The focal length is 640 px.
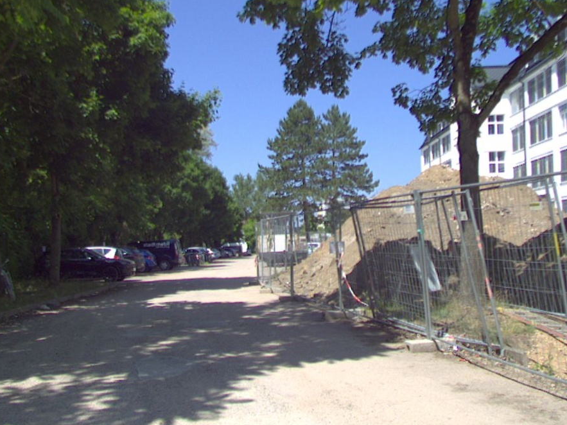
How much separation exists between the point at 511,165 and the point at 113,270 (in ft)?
173

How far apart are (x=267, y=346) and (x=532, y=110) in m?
60.3

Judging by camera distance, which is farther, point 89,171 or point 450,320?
point 89,171

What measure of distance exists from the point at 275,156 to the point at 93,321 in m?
61.0

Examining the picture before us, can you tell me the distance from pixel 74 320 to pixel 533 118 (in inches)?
2326

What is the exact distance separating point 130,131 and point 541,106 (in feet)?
164

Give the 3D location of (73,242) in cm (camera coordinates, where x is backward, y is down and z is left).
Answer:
(-3898, 179, 1295)

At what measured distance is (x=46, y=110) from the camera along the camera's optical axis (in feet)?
52.1

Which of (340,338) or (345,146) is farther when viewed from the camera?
(345,146)

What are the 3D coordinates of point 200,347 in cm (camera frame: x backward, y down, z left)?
(-888, 185, 118)

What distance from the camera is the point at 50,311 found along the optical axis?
14.5m

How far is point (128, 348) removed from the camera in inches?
351

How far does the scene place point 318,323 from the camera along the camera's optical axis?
1106 cm

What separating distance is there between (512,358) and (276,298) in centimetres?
959

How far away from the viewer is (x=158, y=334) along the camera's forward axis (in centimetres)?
1025

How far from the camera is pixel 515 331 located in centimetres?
798

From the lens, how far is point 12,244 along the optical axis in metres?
26.6

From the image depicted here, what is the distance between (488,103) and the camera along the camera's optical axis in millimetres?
9858

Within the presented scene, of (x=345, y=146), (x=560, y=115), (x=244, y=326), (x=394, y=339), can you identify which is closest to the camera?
(x=394, y=339)

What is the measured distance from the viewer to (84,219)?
1288 inches

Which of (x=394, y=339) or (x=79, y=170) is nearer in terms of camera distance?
(x=394, y=339)

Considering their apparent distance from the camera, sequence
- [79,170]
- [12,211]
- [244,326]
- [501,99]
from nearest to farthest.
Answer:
[501,99], [244,326], [79,170], [12,211]

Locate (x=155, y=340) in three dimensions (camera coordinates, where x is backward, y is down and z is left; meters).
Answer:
(-9.55, 1.89, 1.96)
